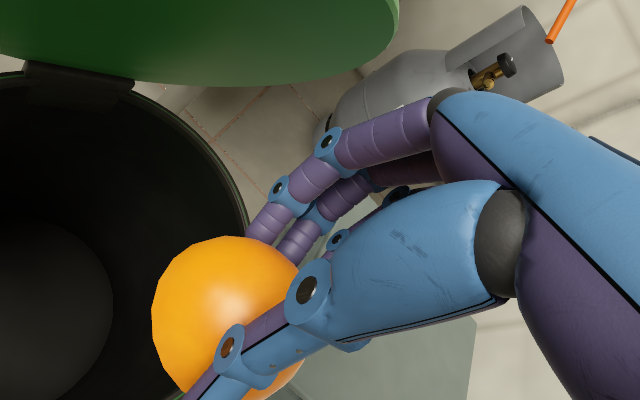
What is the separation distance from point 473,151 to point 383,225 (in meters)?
0.028

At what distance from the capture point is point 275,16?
19.9 centimetres

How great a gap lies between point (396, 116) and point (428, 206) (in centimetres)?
6.1

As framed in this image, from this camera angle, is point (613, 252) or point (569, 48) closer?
point (613, 252)

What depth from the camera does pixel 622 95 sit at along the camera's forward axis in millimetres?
1058

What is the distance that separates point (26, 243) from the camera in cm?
53.5

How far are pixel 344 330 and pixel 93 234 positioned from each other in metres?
0.535

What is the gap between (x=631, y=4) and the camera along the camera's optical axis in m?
0.939

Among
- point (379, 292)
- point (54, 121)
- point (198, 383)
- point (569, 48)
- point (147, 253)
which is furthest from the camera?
point (569, 48)

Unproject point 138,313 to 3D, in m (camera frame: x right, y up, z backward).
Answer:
(-0.216, -0.135, -0.512)

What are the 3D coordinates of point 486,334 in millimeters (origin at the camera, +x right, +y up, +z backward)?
(320, -258, -827)

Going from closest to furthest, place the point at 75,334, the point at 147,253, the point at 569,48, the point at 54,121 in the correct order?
the point at 54,121, the point at 147,253, the point at 75,334, the point at 569,48

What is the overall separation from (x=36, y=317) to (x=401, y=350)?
0.455m

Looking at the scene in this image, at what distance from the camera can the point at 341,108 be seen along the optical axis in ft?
3.072

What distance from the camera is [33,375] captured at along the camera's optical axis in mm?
496

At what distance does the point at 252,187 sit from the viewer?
0.853m

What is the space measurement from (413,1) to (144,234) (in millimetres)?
929

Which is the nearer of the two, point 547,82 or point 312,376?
point 312,376

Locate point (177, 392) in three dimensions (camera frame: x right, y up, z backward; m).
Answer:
(-0.096, -0.129, -0.289)

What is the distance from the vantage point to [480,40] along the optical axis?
77.0cm

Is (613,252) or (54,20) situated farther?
(54,20)

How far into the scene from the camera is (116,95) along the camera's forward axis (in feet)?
1.103

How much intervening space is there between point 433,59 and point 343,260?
807mm
